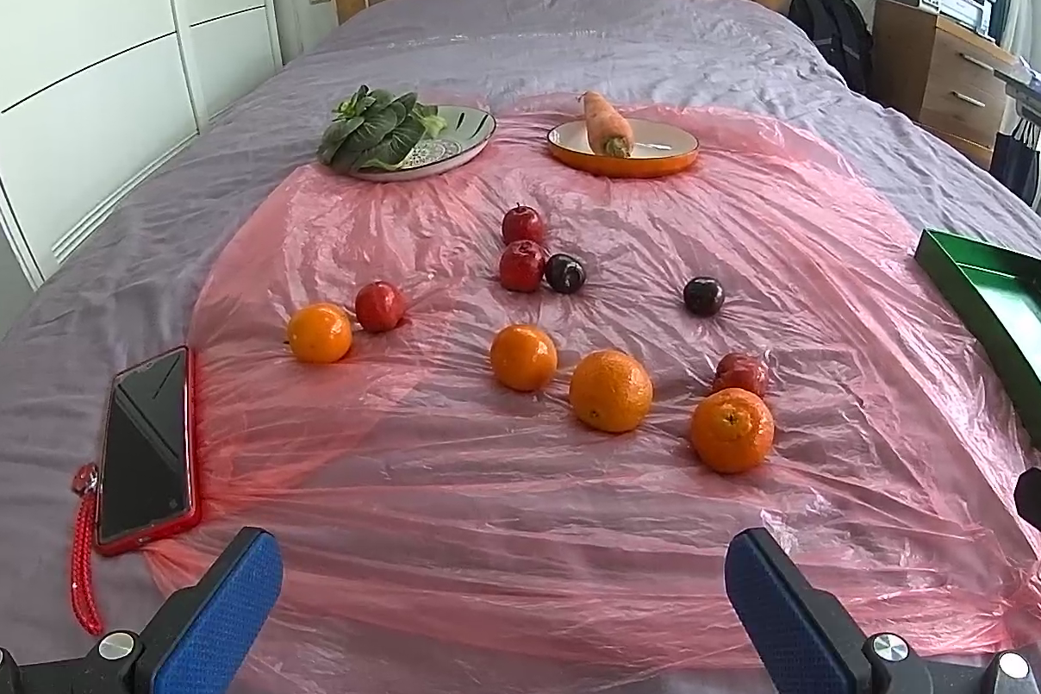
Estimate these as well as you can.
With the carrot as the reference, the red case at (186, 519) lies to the left in the picture.
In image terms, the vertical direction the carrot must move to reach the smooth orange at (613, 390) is down.
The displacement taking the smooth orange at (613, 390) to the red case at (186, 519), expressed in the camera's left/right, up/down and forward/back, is 22.7 centimeters to the left, 7.0 centimeters down and 2.3 centimeters back.
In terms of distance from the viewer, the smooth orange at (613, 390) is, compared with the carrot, closer.
